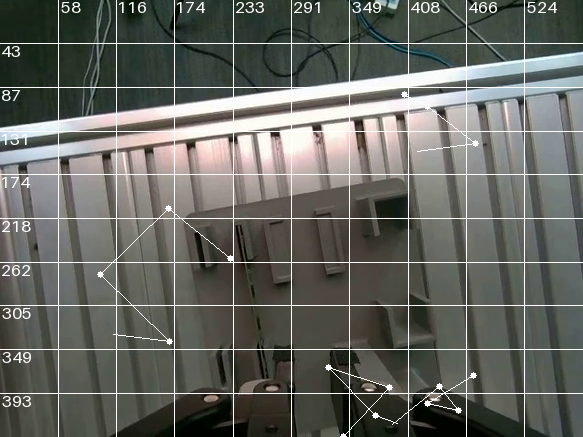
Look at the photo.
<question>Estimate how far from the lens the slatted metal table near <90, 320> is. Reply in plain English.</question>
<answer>About 0.335 m from the camera.</answer>
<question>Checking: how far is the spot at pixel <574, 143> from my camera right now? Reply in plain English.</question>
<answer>It's roughly 0.343 m from the lens.</answer>
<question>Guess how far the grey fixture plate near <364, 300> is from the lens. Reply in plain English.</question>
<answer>Estimated at 0.331 m.</answer>
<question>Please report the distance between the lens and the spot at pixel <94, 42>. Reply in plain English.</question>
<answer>1.169 m or so.</answer>
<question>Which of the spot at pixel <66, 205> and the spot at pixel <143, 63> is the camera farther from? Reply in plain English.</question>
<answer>The spot at pixel <143, 63>.</answer>
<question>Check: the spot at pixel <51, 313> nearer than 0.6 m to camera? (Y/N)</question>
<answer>Y</answer>
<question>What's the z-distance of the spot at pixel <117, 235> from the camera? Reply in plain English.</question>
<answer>Its depth is about 0.339 m.</answer>
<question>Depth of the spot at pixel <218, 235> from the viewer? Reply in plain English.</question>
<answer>The spot at pixel <218, 235> sits about 0.328 m away.</answer>
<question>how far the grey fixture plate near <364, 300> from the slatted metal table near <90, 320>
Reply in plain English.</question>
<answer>It's about 0.256 m.</answer>
